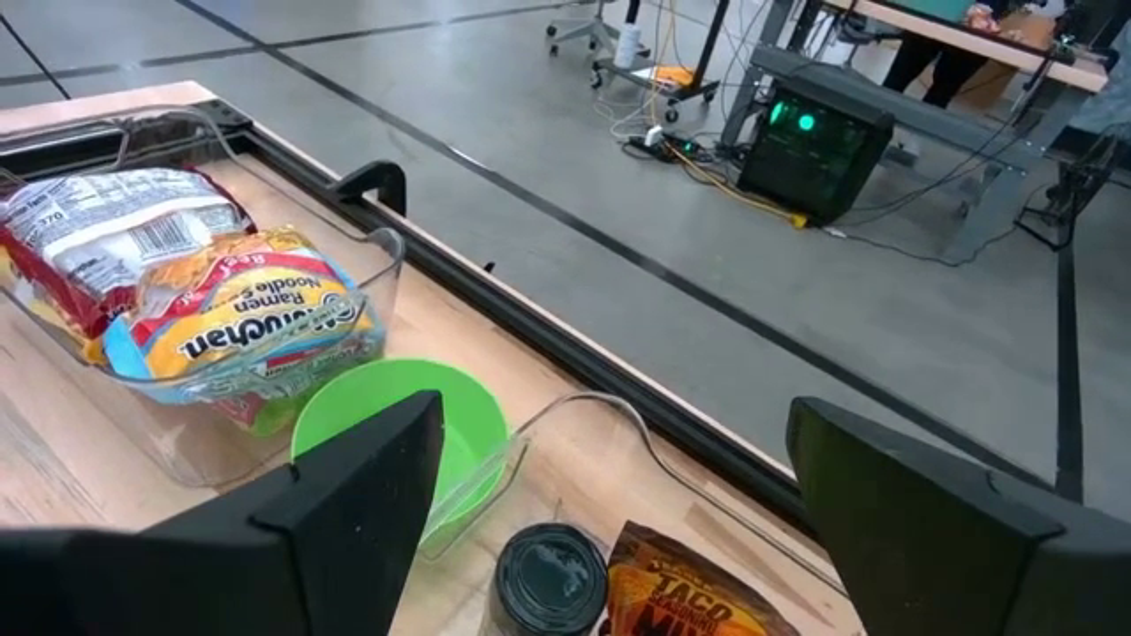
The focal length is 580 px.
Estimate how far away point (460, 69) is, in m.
3.320
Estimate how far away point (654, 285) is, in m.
2.100
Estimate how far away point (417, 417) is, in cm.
9.1
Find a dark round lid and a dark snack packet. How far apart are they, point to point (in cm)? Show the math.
Dark round lid: at (555, 575), depth: about 22.1 cm
Dark snack packet: at (681, 599), depth: about 25.3 cm
Gap in the image plane: about 6.1 cm
Depth gap = 25.3 - 22.1 = 3.2 cm
Total distance = sqrt(gap in the image plane^2 + depth gap^2) = sqrt(6.1^2 + 3.2^2) = 6.9 cm
